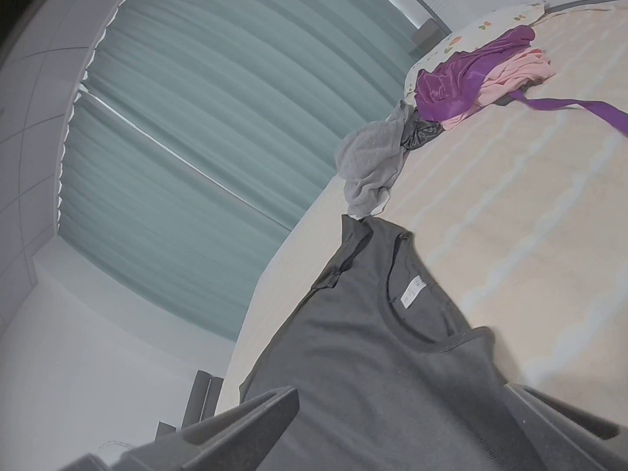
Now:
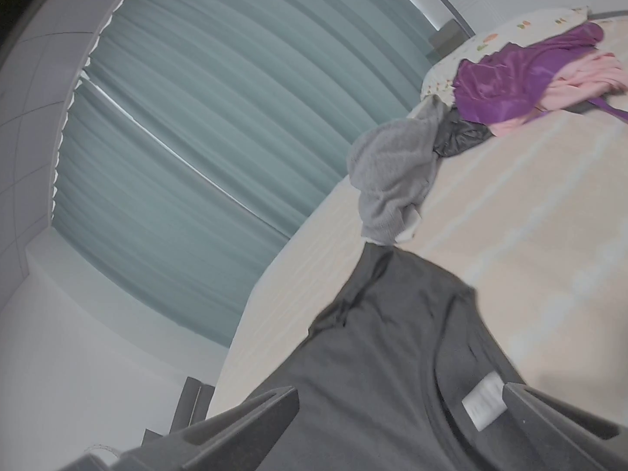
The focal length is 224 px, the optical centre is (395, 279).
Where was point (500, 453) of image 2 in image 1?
[417, 315]
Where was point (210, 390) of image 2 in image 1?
[219, 382]
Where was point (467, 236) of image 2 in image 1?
[413, 203]
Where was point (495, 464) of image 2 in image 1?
[414, 322]
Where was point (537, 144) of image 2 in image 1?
[468, 134]
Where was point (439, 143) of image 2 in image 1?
[406, 138]
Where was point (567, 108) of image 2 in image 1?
[495, 102]
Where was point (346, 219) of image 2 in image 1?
[338, 206]
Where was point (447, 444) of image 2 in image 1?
[389, 318]
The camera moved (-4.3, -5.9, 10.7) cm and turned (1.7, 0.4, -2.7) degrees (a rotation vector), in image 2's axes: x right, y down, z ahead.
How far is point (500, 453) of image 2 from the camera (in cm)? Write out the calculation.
Match in image 1: (417, 315)
Lens distortion: too large to triangulate
Depth ≈ 10.3 cm
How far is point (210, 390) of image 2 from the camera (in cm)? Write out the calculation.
Match in image 1: (219, 382)
Lens distortion: too large to triangulate
Depth ≈ 164.3 cm
